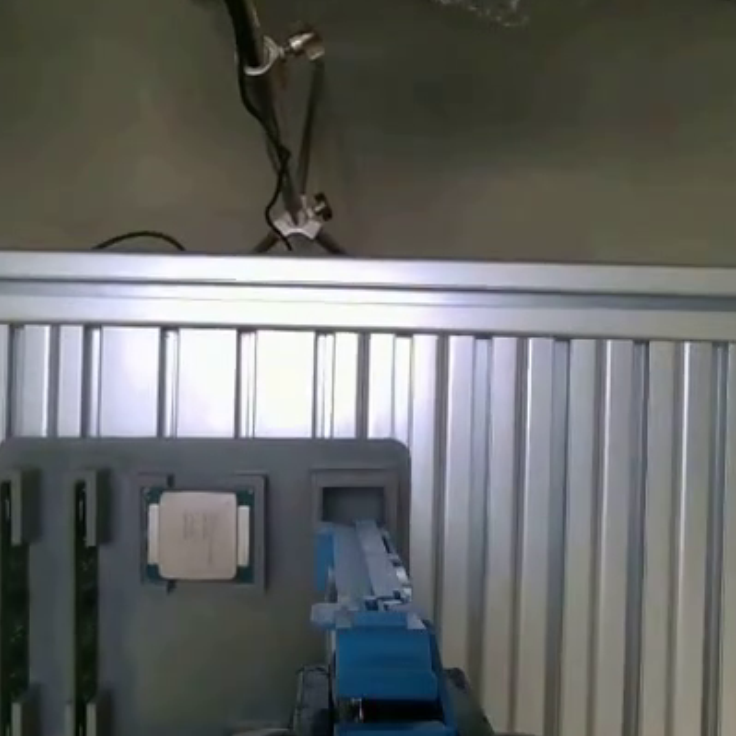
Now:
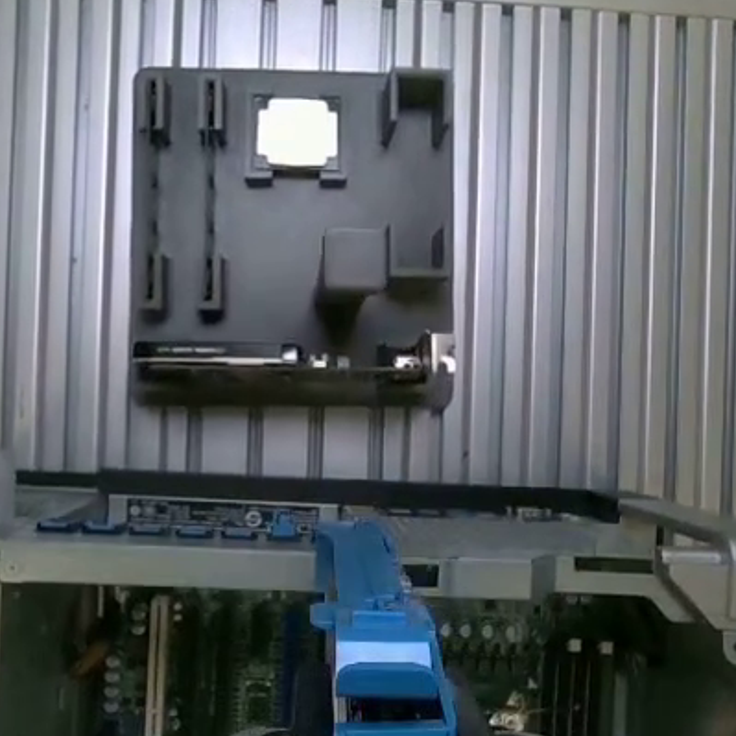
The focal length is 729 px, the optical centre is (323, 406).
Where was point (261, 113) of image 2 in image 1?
[151, 510]
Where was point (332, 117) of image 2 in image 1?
[244, 512]
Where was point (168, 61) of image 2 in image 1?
[42, 429]
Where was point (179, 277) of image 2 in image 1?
[54, 717]
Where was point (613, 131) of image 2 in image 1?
[626, 501]
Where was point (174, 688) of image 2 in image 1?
out of view
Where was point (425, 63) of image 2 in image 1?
[372, 418]
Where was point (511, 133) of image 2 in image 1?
[489, 508]
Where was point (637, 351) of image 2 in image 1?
out of view
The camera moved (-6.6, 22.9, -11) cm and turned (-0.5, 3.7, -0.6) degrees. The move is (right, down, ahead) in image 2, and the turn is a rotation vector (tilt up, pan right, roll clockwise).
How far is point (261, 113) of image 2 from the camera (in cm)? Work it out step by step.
In image 1: (151, 510)
Lens distortion: small
Corrected for the turn = (151, 510) rotated by (0.5, -3.7, 0.6) degrees = (100, 503)
Parallax in y = 503 - 113 = 390 px
Pixels from centre = 503 - 406 = 97 px
Depth = (focal length * move down - pixels from centre * move ahead) / parallax = (729 * 22.9 - 97 * (-11)) / 390 = (16694.1 - (-1067)) / 390 = 17761.1 / 390 = 45.5 cm
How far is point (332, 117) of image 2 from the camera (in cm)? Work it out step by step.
In image 1: (244, 512)
Lens distortion: small
Corrected for the turn = (244, 512) rotated by (0.5, -3.7, 0.6) degrees = (195, 505)
Parallax in y = 505 - 117 = 388 px
Pixels from centre = 505 - 406 = 99 px
Depth = (focal length * move down - pixels from centre * move ahead) / parallax = (729 * 22.9 - 99 * (-11)) / 388 = (16694.1 - (-1089)) / 388 = 17783.1 / 388 = 45.8 cm
